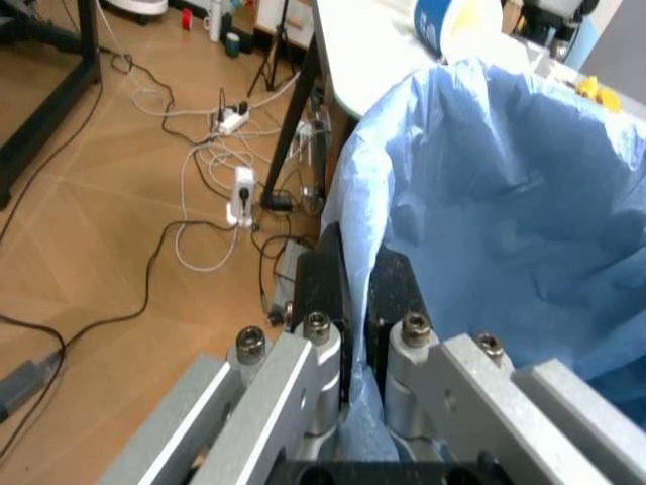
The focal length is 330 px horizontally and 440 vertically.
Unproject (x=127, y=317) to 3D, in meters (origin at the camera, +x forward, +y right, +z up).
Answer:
(0.907, -0.549, -0.159)

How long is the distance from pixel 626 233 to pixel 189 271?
1.08 meters

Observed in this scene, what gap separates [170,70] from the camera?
174.5cm

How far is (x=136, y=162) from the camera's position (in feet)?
4.17

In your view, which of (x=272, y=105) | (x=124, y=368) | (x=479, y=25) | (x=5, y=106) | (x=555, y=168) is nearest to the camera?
(x=555, y=168)

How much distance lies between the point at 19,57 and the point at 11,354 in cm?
116.3

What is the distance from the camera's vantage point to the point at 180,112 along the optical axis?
1.56 m

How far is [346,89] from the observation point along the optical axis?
0.889ft

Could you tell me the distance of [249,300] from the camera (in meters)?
1.08

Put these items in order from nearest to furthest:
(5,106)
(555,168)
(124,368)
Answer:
1. (555,168)
2. (124,368)
3. (5,106)

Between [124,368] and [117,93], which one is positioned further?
[117,93]

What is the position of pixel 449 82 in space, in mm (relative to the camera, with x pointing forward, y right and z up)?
(141, 56, 52)

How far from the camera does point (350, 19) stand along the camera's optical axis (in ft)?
1.38

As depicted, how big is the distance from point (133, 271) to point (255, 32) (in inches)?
65.70

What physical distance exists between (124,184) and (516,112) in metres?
1.32

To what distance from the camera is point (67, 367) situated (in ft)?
2.58

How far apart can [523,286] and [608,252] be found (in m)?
0.04

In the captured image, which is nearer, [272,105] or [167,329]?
[167,329]

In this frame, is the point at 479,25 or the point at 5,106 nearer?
the point at 479,25

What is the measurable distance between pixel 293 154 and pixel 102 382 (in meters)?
1.12

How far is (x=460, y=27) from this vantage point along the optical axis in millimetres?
432

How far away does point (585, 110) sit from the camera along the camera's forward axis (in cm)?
15.5

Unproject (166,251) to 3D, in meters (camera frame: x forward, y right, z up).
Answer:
(1.080, -0.523, -0.022)
